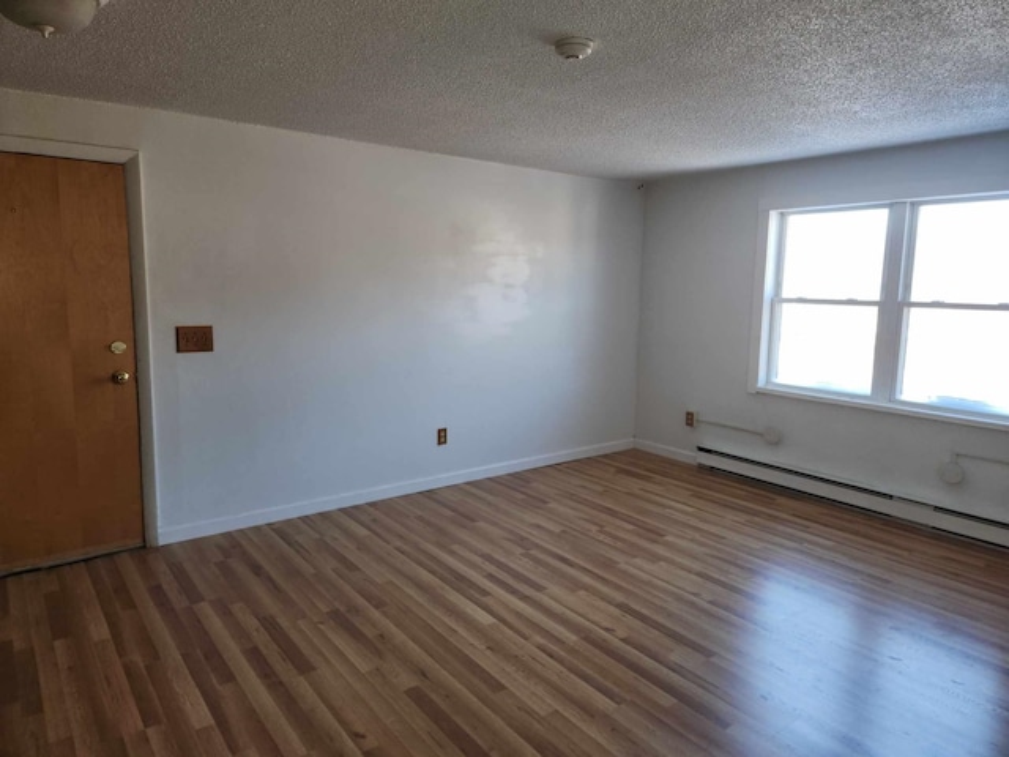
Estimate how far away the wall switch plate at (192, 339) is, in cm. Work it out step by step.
Edge pixels: (175, 339), (213, 339)
Actual size: about 21.1 cm
Size in the image = 213 - 175 = 38 px
Focal length: about 640 px
Depth = focal length * actual size / size in the image = 640 * 21.1 / 38 = 355.4 cm
